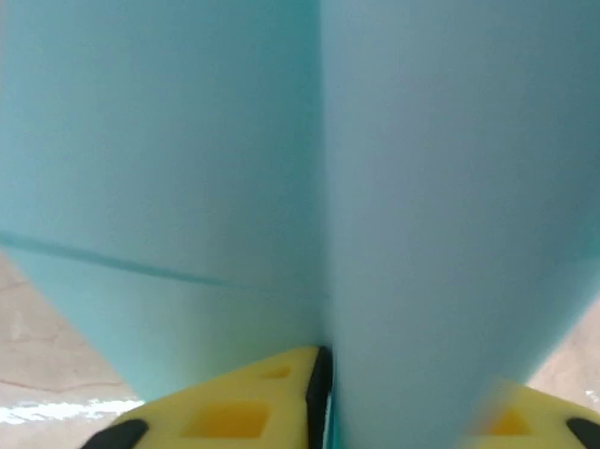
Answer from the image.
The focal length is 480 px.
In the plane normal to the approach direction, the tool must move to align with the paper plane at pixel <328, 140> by 0.4 centimetres to the left and 4.6 centimetres up.
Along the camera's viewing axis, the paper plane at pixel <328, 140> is 7.6 centimetres out.
